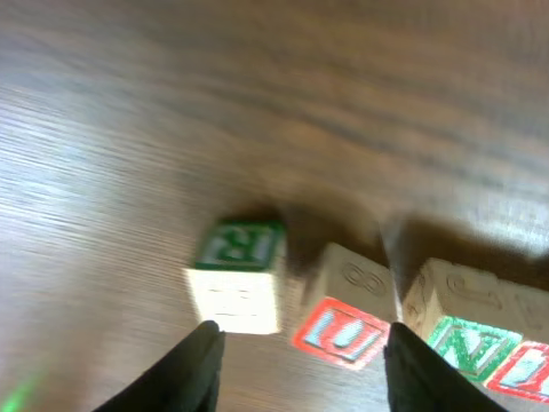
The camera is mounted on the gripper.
Query: The point at [333, 121] — depth in m? Reply in plain English.
Result: Maybe 0.121 m.
Query: The point at [466, 96] — depth in m? Reply in plain English.
Result: Maybe 0.110 m.
Query: The point at [462, 309] — depth in m? Reply in plain English.
Result: Maybe 0.120 m.
Query: The point at [257, 323] — depth in m? Reply in plain English.
Result: Maybe 0.134 m.
Query: The point at [118, 101] — depth in m? Reply in plain English.
Result: Maybe 0.131 m.
Query: The point at [149, 294] — depth in m? Reply in plain English.
Result: Maybe 0.180 m.
